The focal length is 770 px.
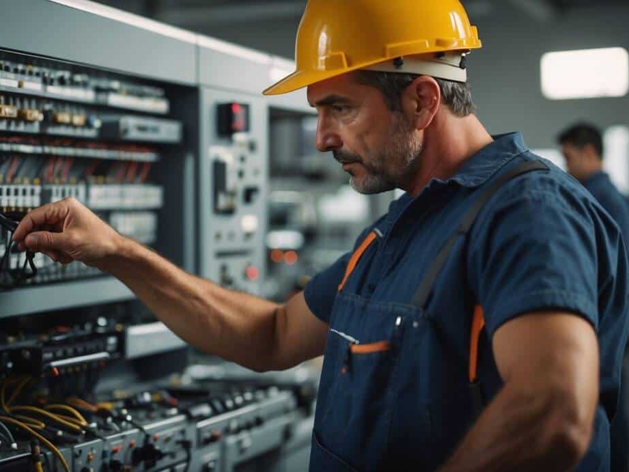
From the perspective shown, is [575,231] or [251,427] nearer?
[575,231]

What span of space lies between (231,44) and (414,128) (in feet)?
3.92

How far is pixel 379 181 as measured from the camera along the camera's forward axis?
4.75 feet

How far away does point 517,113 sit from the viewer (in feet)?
25.3

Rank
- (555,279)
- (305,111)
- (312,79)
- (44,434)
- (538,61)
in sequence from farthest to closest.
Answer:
(538,61)
(305,111)
(44,434)
(312,79)
(555,279)

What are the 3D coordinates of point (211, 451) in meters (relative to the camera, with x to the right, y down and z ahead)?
(-0.29, 0.60, 2.13)

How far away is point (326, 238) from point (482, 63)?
93.3 inches

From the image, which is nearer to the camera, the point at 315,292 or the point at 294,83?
the point at 294,83

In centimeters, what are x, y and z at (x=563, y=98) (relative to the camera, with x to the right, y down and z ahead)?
(240, -133, 751)

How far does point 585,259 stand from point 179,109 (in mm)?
1536

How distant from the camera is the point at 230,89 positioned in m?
2.46

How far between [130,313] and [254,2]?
5543 mm

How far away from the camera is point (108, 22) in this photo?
6.34 ft

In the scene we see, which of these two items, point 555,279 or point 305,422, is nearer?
point 555,279

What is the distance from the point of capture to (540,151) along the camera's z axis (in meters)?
7.66

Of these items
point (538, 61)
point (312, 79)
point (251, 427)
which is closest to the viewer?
point (312, 79)

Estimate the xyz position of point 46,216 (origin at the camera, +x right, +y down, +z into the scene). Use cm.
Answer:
(-56, -4, 159)

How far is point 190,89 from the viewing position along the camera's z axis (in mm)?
2351

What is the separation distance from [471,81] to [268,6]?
214cm

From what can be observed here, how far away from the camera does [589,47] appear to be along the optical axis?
24.1 feet

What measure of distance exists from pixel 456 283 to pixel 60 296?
1.09m

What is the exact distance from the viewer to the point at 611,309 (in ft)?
4.26

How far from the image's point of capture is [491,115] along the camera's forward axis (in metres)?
7.84
